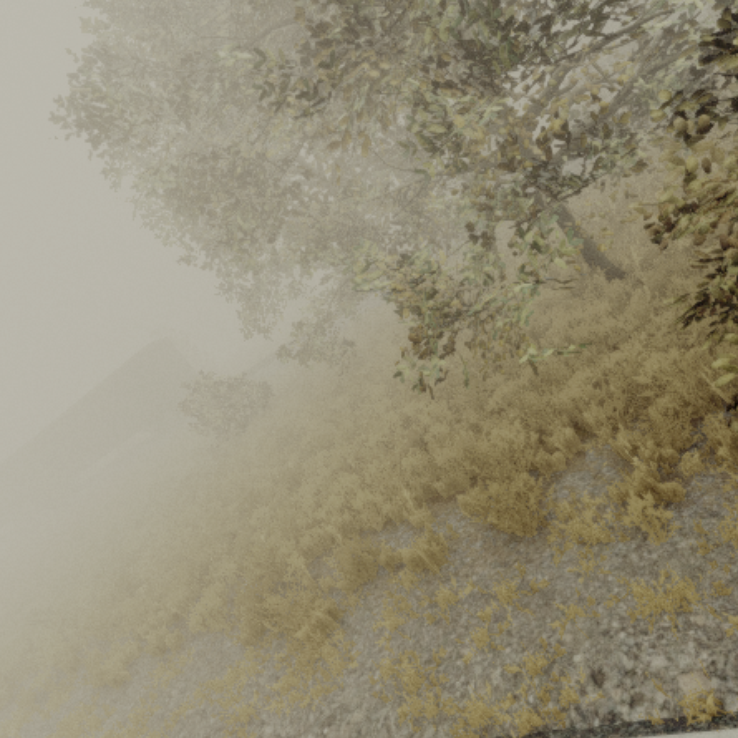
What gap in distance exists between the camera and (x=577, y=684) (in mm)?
4168

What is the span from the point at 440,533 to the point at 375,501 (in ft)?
5.34

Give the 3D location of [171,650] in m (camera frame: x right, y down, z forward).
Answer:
(-3.28, 4.66, 8.60)

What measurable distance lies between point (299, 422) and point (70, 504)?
26.4m

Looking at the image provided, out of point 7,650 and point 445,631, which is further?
point 7,650

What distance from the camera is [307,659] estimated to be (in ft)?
21.0

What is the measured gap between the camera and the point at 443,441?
26.6 feet

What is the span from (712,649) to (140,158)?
15.1m

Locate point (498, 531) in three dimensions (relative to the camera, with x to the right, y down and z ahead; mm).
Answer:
(1477, 1893, 6280)

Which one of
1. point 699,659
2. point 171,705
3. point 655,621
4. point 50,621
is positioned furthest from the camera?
point 50,621

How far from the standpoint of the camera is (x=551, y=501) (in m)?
6.02

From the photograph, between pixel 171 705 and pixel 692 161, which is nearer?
pixel 692 161

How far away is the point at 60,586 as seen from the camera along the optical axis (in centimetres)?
1668

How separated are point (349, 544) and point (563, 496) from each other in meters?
2.72

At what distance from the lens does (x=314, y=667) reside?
6190 millimetres

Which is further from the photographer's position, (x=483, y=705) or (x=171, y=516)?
(x=171, y=516)

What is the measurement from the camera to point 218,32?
1042cm

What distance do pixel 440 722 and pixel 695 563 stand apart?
249cm

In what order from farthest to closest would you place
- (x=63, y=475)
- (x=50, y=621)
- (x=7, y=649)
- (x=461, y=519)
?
(x=63, y=475), (x=50, y=621), (x=7, y=649), (x=461, y=519)

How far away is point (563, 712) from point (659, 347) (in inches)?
195

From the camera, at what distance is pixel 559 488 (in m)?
6.28

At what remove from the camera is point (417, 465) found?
8005 millimetres
